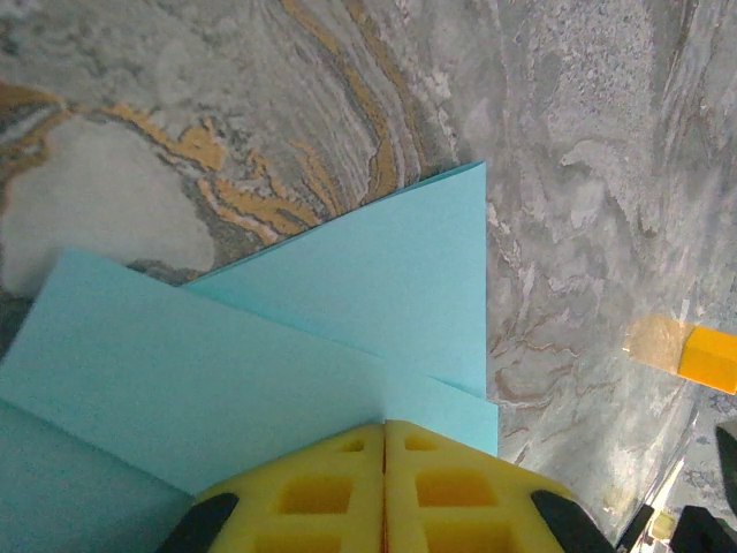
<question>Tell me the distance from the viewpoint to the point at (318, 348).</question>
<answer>about 2.9 inches</answer>
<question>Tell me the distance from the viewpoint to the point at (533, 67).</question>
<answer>about 3.9 inches</answer>
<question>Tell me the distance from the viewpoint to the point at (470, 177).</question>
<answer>about 3.6 inches</answer>
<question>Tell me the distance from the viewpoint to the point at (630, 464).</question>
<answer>about 12.7 inches</answer>
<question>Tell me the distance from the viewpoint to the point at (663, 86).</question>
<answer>about 6.5 inches</answer>
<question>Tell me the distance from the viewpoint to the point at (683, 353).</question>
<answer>about 14.1 inches</answer>
